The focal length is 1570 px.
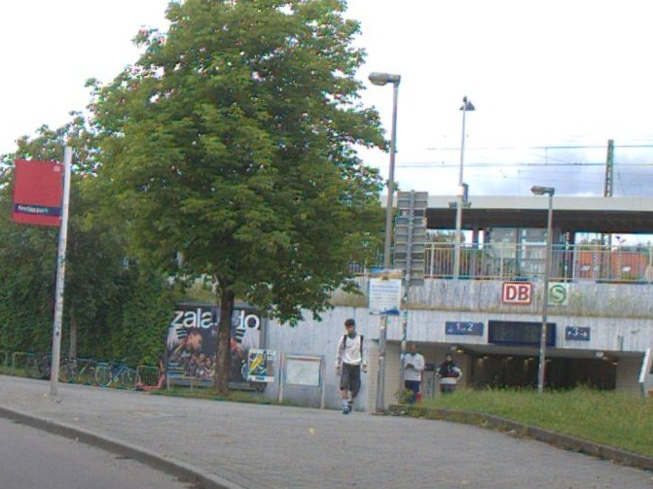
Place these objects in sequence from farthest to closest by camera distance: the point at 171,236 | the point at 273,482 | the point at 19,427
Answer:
the point at 171,236, the point at 19,427, the point at 273,482

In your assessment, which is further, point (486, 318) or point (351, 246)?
point (486, 318)

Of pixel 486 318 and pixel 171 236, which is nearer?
pixel 171 236

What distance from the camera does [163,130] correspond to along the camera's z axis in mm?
35475

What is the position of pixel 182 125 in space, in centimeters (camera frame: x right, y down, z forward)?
(-333, -263, 3640)

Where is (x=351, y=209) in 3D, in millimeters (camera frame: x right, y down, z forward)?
(595, -797, 38346)

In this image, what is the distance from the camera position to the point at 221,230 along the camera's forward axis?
37604 mm

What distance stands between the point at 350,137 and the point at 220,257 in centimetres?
525

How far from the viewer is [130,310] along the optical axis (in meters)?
56.0

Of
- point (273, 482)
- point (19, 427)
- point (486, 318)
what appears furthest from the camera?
point (486, 318)

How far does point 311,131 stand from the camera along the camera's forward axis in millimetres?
38708

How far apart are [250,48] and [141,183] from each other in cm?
439

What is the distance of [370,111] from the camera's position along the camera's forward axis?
41541 millimetres

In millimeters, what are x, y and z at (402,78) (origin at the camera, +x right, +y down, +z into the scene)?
(1403, -2983, 30257)

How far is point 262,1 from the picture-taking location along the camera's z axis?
124ft

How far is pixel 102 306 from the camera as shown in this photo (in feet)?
185

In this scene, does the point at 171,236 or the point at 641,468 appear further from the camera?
the point at 171,236

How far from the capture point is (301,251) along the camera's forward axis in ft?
124

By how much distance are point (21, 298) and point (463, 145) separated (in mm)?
16953

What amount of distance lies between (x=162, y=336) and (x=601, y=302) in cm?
1511

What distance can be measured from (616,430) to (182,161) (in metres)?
18.9

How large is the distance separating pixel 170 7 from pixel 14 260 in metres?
17.5

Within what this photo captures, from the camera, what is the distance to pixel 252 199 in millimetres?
36642
